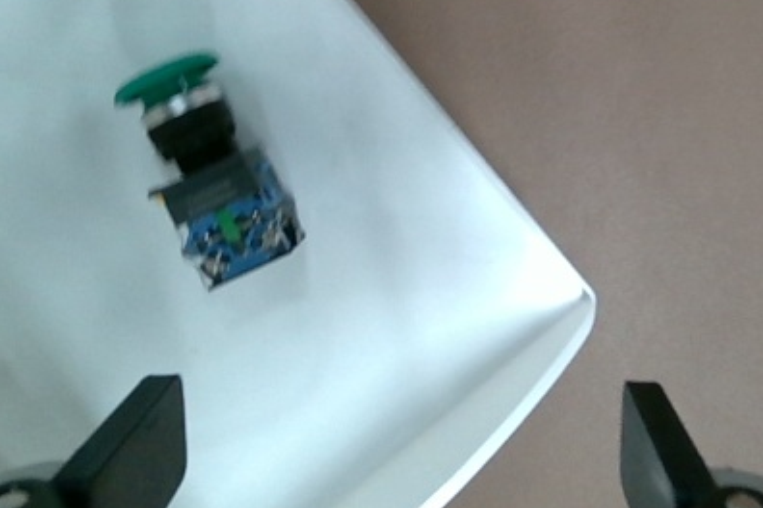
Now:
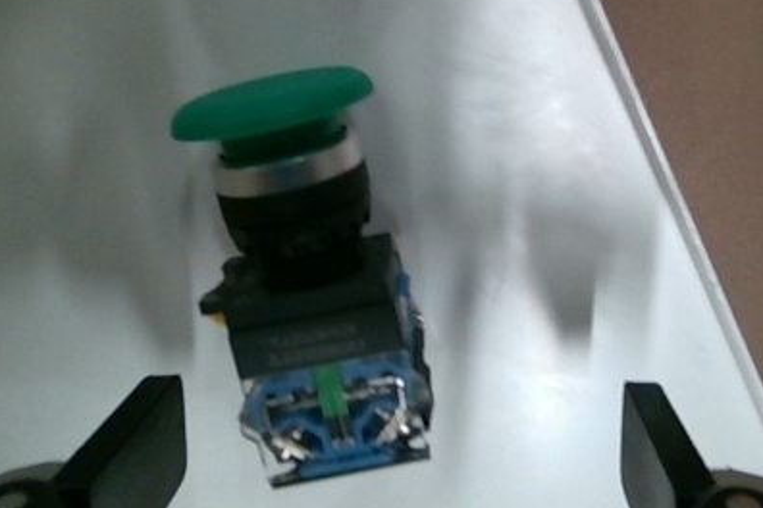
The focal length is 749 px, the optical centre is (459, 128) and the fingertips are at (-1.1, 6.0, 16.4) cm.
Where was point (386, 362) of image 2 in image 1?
[253, 200]
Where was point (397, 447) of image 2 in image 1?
[273, 251]
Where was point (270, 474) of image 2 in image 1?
[207, 285]
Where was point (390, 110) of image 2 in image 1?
[244, 78]
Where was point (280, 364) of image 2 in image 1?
[195, 213]
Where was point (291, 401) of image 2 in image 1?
[208, 237]
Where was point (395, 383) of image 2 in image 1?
[261, 215]
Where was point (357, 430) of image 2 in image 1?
[247, 244]
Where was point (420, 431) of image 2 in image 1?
[284, 240]
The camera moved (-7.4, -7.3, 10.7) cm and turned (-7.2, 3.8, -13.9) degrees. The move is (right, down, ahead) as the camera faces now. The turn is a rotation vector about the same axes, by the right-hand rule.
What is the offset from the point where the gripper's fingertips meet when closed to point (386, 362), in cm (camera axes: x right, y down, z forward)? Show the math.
In image 1: (253, 200)
Lens distortion: small
With the camera's turn undone = (253, 200) rotated by (7.2, -3.8, 13.9) degrees = (199, 48)
Parallax in y = 48 - 362 = -314 px
Pixels from centre = 48 - 128 = -80 px
Depth = (focal length × move down - pixels from centre × move ahead) / parallax = (749 × (-7.3) - (-80) × 10.7) / (-314) = (-5467.7 - (-856)) / (-314) = -4611.7 / (-314) = 14.7 cm
Right of the camera = (x - centre x) × depth / focal length = (386 - 459) × 14.7 / 749 = -1.4 cm
Down from the camera = (y - centre y) × depth / focal length = (362 - 128) × 14.7 / 749 = 4.6 cm
Offset = (right, down, depth) - fingertips = (-1.4, 4.6, 14.7) - (-1.1, 6.0, 16.4) = (-0.3, -1.4, -1.7) cm
Between the fingers? maybe
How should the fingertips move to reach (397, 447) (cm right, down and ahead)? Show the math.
In image 1: (273, 251)
Lens distortion: small
With the camera's turn undone = (273, 251) rotated by (7.2, -3.8, 13.9) degrees = (208, 104)
Parallax in y = 104 - 447 = -343 px
Pixels from centre = 104 - 128 = -24 px
Depth = (focal length × move down - pixels from centre × move ahead) / parallax = (749 × (-7.3) - (-24) × 10.7) / (-343) = (-5467.7 - (-256.8)) / (-343) = -5210.9 / (-343) = 15.2 cm
Right of the camera = (x - centre x) × depth / focal length = (397 - 459) × 15.2 / 749 = -1.3 cm
Down from the camera = (y - centre y) × depth / focal length = (447 - 128) × 15.2 / 749 = 6.5 cm
Offset = (right, down, depth) - fingertips = (-1.3, 6.5, 15.2) - (-1.1, 6.0, 16.4) = (-0.2, 0.5, -1.2) cm
Between the fingers? yes
